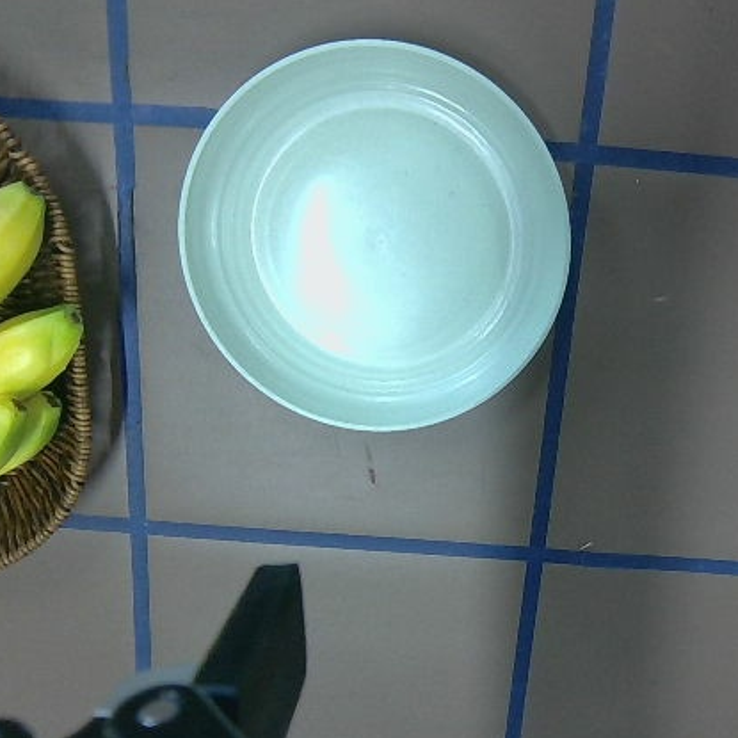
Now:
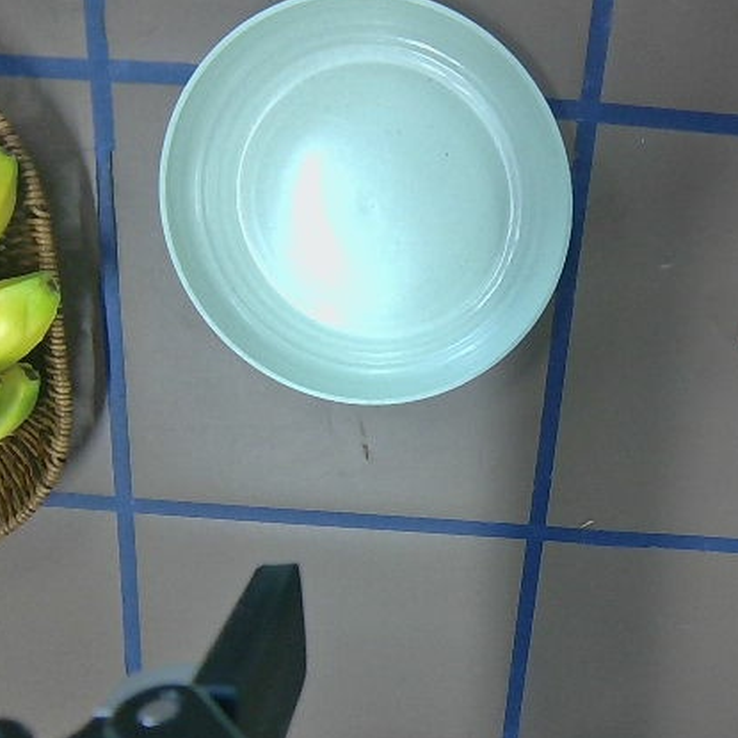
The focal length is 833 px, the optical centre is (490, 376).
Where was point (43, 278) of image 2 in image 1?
[67, 310]
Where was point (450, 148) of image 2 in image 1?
[455, 188]
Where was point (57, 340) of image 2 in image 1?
[79, 369]
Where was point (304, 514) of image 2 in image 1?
[312, 536]
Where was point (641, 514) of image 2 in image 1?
[637, 537]
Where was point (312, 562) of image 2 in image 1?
[317, 584]
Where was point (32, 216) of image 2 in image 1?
[58, 251]
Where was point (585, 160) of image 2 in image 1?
[583, 200]
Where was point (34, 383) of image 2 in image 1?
[56, 410]
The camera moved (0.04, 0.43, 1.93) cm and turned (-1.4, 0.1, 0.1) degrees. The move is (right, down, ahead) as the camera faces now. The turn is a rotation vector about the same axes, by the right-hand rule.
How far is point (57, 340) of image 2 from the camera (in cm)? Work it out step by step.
Match in image 1: (79, 369)
Lens distortion: small
Without the rotation = (79, 369) rotated by (1.4, -0.1, -0.1) degrees = (77, 349)
Shift in x = 77 − 57 = 20 px
Pixels from centre = 77 − 490 = -413 px
Depth = (focal length × move right − pixels from centre × move ahead) / shift = (833 × 0.04 − (-413) × 1.93) / 20 = (33.32 − (-797.09)) / 20 = 830.41 / 20 = 41.5 cm
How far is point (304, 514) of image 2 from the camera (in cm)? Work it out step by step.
Match in image 1: (312, 536)
Lens distortion: small
Without the rotation = (312, 536) rotated by (1.4, -0.1, -0.1) degrees = (312, 515)
Shift in x = 312 − 304 = 8 px, too small to triangulate
Depth by eye ≈ 48.5 cm
